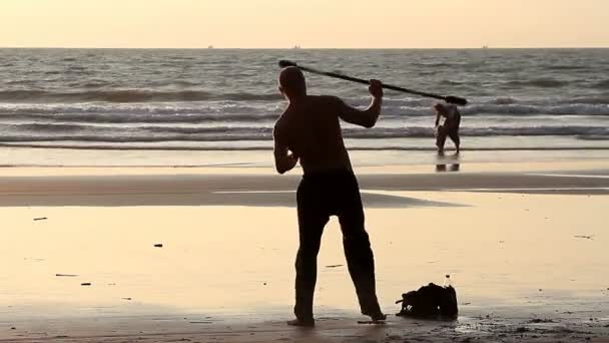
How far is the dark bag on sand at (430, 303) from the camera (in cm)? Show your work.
Opposite edges: (395, 302), (457, 305)
Physical span ~ 35.7 cm
Span in pixels = sqrt((457 - 395)**2 + (305 - 302)**2) = 62 px
Focal length ~ 2710 px
Depth = focal length * physical span / span in pixels = 2710 * 35.7 / 62 = 1560.4 cm
